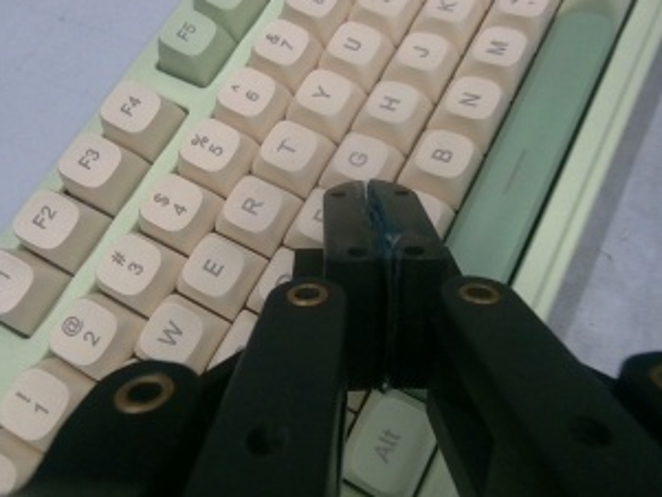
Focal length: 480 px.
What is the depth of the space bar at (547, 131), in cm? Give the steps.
Real size ≈ 1.7 cm
Edges: (508, 114), (570, 142)
Apparent size = √((570 - 508)² + (142 - 114)²) = 68 px
Depth = focal length × real size / apparent size = 480 × 1.7 / 68 = 12.0 cm
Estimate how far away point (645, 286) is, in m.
0.131
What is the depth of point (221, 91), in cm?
13.3
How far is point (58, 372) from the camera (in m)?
0.112
